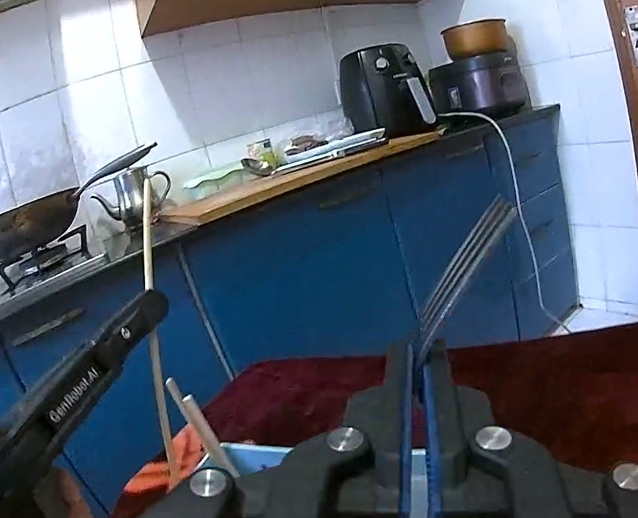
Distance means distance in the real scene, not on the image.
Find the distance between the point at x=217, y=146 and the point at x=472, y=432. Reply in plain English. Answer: Approximately 129.8 centimetres.
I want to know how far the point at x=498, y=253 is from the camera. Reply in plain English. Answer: It's roughly 120.7 centimetres from the lens.
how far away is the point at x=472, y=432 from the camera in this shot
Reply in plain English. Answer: Close to 8.4 centimetres.
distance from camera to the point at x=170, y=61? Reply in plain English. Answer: The depth is 117.9 centimetres.
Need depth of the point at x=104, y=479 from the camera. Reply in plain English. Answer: Approximately 71.5 centimetres.
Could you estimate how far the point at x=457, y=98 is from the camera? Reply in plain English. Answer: Close to 130.6 centimetres.
